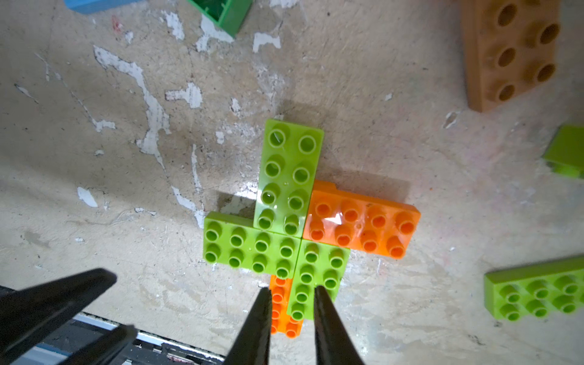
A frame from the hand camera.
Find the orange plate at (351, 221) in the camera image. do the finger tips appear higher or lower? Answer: Lower.
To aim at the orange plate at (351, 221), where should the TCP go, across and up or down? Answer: 1.4 inches right and 0.6 inches up.
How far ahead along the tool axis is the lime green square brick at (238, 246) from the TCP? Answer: ~1.5 inches.
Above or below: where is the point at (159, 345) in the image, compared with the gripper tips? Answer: Below.
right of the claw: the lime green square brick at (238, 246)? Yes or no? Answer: No.
